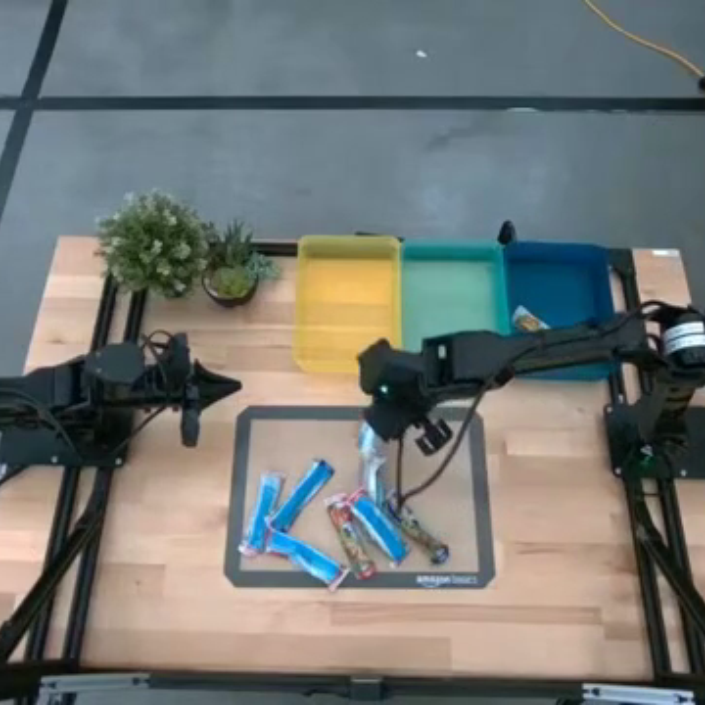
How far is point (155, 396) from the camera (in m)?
0.909
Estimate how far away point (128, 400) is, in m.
0.896
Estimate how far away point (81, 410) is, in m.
0.865
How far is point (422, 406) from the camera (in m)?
0.862
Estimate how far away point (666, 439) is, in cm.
91.3
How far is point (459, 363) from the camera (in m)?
0.754
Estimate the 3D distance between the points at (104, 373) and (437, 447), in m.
0.470
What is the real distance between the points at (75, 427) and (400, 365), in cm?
49.9
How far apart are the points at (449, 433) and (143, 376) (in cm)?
45.4
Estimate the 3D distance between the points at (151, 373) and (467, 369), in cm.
46.5
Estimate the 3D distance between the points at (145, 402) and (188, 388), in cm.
6.4
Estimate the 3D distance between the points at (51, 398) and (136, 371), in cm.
13.1
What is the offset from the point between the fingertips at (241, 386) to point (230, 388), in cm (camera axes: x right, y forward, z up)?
-1.4, -2.1, -0.2
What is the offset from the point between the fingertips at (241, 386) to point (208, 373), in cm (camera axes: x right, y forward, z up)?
-4.7, -2.3, 2.2
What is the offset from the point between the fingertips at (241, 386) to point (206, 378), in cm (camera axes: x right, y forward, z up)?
-5.0, -2.5, 1.3
